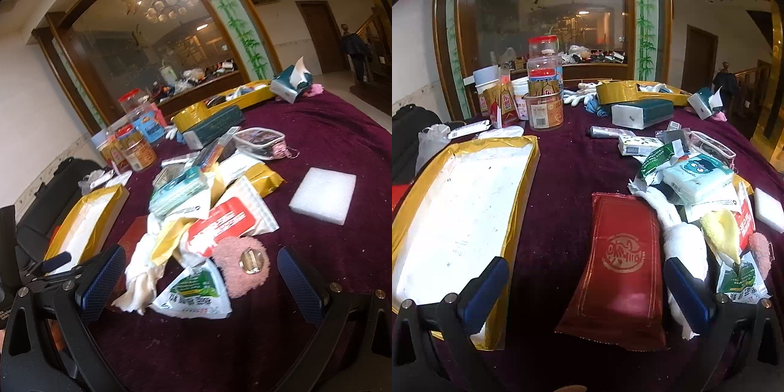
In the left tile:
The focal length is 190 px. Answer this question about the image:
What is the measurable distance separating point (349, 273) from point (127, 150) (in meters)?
0.528

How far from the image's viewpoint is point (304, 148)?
27.1cm

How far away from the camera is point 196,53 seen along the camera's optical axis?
107.6cm

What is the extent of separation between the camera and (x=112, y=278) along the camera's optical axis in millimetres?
88

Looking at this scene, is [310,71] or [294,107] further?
[310,71]

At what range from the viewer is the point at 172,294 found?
0.168 metres

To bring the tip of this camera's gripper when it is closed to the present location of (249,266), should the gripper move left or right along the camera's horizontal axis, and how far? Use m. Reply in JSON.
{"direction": "right", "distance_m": 0.040}

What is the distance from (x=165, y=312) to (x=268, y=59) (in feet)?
4.848

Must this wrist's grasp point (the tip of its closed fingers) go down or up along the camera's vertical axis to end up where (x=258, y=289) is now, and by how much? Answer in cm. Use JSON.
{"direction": "down", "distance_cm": 4.9}

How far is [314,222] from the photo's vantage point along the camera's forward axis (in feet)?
0.556

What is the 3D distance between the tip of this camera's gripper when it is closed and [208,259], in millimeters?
51

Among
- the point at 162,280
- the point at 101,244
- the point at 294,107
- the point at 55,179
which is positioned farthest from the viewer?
the point at 55,179

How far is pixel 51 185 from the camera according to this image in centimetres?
113.8

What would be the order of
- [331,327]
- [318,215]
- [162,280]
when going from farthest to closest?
[162,280] > [318,215] > [331,327]

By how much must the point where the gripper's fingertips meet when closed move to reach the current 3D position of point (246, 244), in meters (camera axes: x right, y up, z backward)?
(0.040, -0.006, -0.031)

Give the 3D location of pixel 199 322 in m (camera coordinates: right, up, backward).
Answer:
(0.003, -0.120, -0.148)

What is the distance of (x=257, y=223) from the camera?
0.615ft

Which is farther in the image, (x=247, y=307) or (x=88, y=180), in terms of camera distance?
(x=88, y=180)

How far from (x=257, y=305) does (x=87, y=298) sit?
137mm

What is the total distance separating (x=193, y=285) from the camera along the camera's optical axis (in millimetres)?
161

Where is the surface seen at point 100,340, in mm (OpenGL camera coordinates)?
(-126, -187, -162)

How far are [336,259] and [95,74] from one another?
77.74 inches

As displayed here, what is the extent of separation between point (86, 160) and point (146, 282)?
1.629 meters

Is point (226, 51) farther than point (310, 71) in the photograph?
No

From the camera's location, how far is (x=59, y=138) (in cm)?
139.7

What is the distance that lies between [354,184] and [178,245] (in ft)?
0.724

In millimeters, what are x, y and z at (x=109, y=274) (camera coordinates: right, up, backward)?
(-46, -42, -85)
